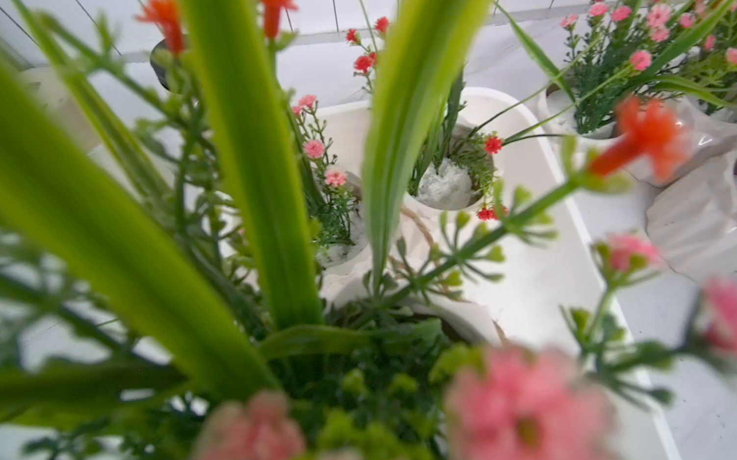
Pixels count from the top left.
In camera coordinates, point (706, 192) has a depth of 24.1 cm.
From the viewpoint of this photo, point (559, 6) is 42.3 cm away.
The actual distance between point (559, 6) and point (706, 192) is close to 30.7 cm.
As far as I can tell, point (592, 134) is 24.7 cm from the camera.
The camera sees point (476, 199) at a depth of 24.1 cm.
Comparing point (99, 333) with point (460, 158), the nearer to the camera is point (99, 333).
In camera coordinates, point (627, 303) has a depth of 26.7 cm.
The Euclidean distance from point (99, 333) to point (627, 303) measures 33.9 cm.
